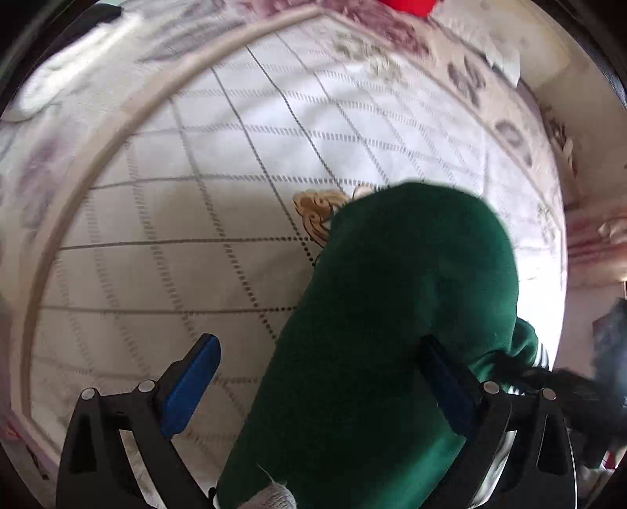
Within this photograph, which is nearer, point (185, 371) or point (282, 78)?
point (185, 371)

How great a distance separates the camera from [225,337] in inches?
6.95

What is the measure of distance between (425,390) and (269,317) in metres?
0.13

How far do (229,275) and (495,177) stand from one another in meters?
0.47

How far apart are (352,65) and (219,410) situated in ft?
1.52

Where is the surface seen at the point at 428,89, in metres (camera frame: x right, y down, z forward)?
(0.219, -0.330, 0.317)

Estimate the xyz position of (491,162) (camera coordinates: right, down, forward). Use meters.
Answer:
(0.348, -0.199, 0.333)

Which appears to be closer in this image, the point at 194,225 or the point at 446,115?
the point at 194,225

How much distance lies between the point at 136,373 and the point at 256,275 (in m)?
0.14

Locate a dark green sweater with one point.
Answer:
(396, 313)

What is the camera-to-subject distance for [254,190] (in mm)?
199

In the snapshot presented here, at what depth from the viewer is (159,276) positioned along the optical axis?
16.7 centimetres

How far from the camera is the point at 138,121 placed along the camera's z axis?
17.3cm

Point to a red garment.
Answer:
(407, 5)

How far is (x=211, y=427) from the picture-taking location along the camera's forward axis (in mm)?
160

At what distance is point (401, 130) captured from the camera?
266 millimetres

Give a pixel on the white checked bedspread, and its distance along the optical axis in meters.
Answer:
(195, 195), 0.184 meters

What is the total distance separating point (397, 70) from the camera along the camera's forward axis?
0.30m

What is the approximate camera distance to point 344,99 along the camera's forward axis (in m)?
0.25

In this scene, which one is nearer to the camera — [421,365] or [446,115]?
[421,365]
